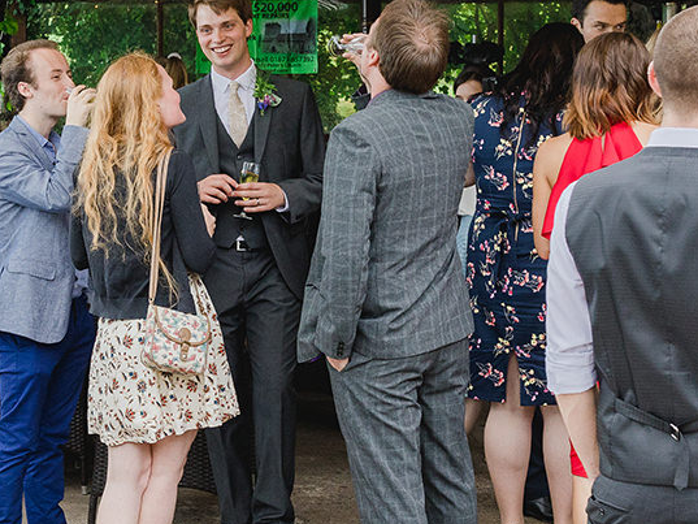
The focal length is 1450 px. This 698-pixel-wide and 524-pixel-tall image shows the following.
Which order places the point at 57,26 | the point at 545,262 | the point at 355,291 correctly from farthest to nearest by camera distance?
the point at 57,26, the point at 545,262, the point at 355,291

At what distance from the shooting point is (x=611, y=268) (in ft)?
7.80

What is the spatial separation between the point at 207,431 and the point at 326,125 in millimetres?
6456

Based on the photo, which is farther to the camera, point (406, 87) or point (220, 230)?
point (220, 230)

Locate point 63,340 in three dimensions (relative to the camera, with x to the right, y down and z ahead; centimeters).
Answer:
(-87, 24, 447)

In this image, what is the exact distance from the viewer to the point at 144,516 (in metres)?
4.01

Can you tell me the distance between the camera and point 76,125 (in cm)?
429

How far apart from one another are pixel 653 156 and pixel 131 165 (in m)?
1.77

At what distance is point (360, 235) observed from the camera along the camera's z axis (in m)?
3.64

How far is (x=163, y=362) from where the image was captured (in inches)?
152

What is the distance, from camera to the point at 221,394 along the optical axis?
4.04 m

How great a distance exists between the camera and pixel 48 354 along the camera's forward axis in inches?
176

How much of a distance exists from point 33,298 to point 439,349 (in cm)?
130

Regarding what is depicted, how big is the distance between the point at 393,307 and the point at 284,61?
7062 millimetres

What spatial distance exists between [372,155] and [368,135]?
0.05 meters

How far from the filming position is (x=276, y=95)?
4.74 meters

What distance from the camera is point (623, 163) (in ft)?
7.97

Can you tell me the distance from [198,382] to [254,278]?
0.76 m

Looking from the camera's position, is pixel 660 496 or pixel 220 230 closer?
pixel 660 496

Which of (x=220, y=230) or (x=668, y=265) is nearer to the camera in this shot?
(x=668, y=265)

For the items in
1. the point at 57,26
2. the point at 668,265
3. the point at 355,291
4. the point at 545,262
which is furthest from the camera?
the point at 57,26

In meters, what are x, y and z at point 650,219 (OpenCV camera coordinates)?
(0.49, -0.07, 2.33)

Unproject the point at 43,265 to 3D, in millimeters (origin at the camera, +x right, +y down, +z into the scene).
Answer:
(-912, 13, 4412)
